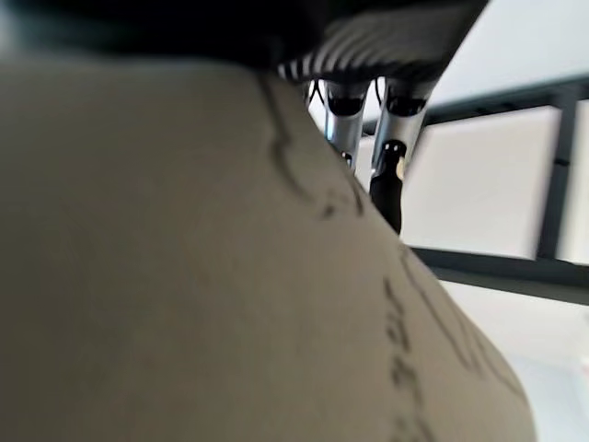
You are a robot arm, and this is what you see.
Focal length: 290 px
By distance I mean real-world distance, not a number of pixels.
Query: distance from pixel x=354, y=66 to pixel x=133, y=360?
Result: 73mm
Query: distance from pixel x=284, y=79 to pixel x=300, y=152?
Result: 18mm
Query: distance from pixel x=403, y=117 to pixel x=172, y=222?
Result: 101mm
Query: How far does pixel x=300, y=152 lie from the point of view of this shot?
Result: 59mm
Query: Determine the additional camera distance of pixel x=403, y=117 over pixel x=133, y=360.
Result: 76mm
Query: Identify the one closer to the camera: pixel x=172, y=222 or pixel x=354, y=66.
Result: Pixel x=172, y=222
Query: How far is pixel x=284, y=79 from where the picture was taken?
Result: 64mm
